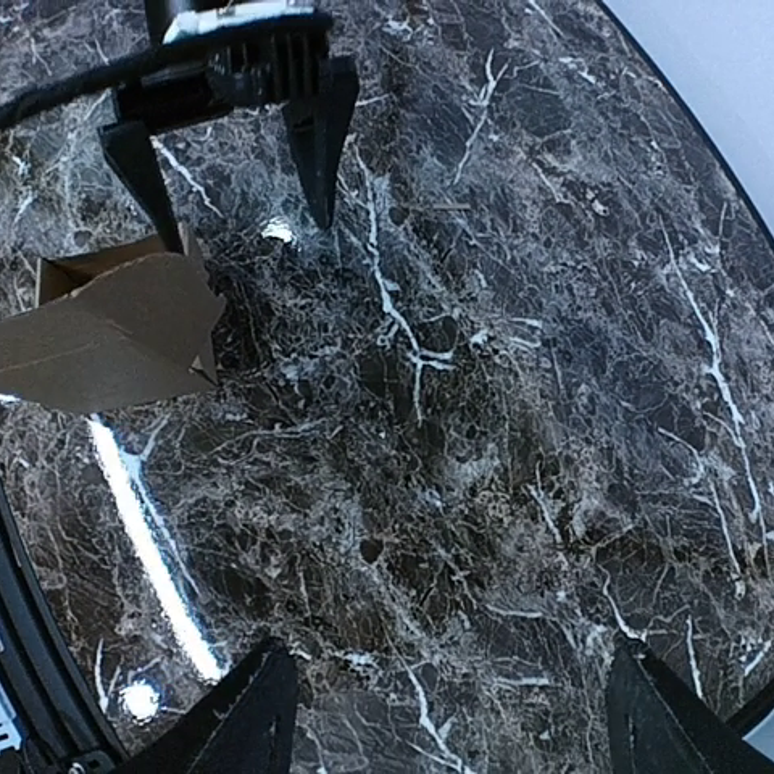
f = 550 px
Question: State whether the plain brown paper box at [115, 337] appears left or right of the gripper.
Answer: left

Question: My camera shows the plain brown paper box at [115, 337]; should I move up or down in this frame to point straight at it?
Answer: up

Question: From the tips of the fingers, how far forward along the approach axis is the plain brown paper box at [115, 337]?
Answer: 5.2 inches

